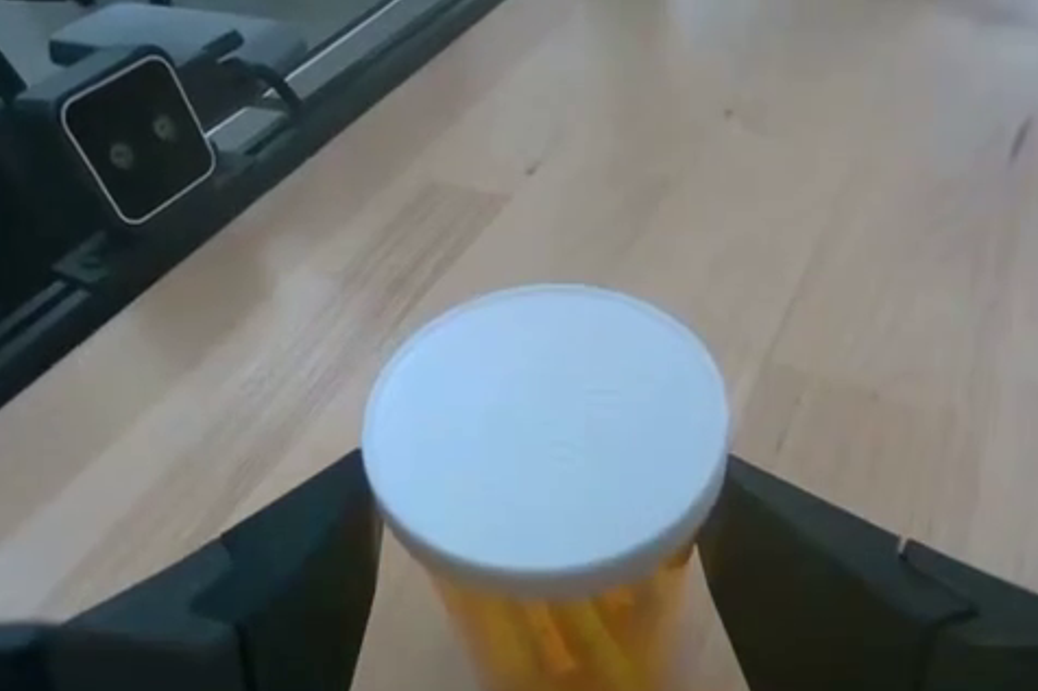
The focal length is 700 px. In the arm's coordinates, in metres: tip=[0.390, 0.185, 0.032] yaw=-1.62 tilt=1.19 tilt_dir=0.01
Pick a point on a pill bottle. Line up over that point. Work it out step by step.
Pill bottle: at (546, 417)
Where the gripper would land: (542, 490)
Error right in the picture ≈ 0.001 m
Error up in the picture ≈ -0.007 m (as if seen from straight overhead; perspective puts the point's pixel above the landing spot)
Picture right, in the arm's axes = (cos(yaw), sin(yaw)) = (cos(-1.62), sin(-1.62)) = (-0.049, -0.999)
Picture up, in the arm's axes = (-sin(yaw), cos(yaw)) = (0.999, -0.049)
Move = error right × picture right + error up × picture up = 0.001 × (-0.049, -0.999) + (-0.007) × (0.999, -0.049) = (-0.007, -0.001) m
New position = tip + move = (0.390, 0.185) + (-0.007, -0.001) = (0.383, 0.184) m
Length of the move = √((-0.007)² + (-0.001)²) = 0.007 m
Lined up before moving (within 0.02 m)? 0.007 < 0.02, so yes
